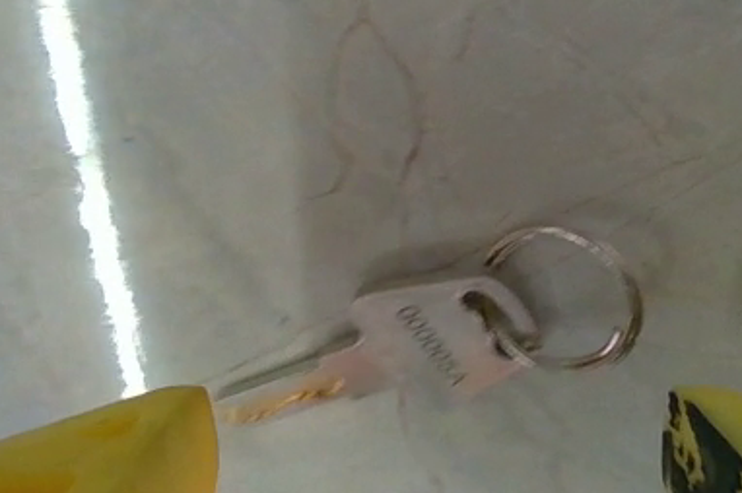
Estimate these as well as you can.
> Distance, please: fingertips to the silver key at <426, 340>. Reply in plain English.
Around 1.7cm, I'd say.
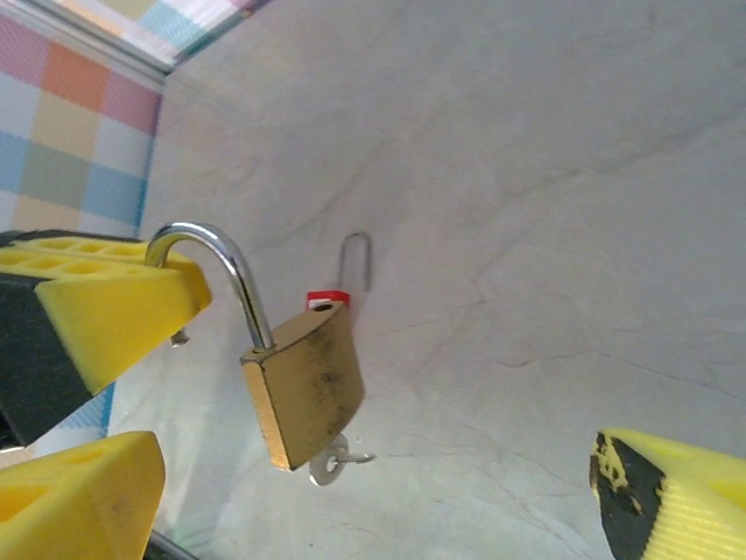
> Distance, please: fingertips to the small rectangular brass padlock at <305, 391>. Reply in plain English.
Around 5.9cm, I'd say.
